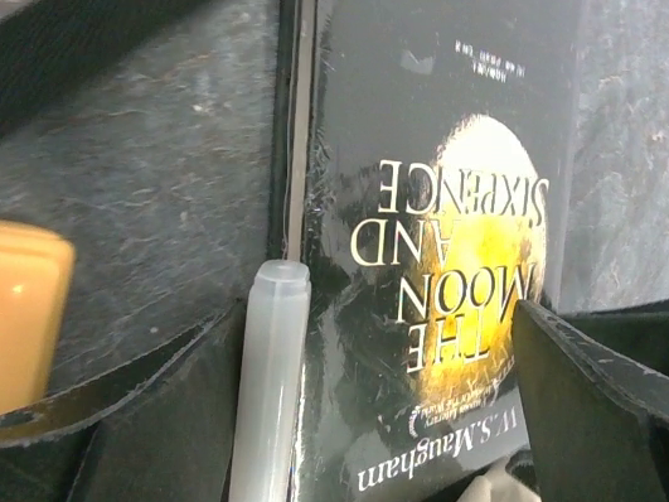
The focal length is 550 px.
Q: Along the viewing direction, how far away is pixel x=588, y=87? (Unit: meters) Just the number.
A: 0.276
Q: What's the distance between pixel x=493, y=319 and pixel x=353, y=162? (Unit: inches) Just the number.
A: 3.6
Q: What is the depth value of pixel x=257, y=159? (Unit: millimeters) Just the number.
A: 153
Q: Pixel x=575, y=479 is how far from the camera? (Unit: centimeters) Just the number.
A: 9.6
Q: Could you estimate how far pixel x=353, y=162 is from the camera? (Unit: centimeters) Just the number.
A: 15.6
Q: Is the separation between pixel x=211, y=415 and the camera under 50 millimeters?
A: No
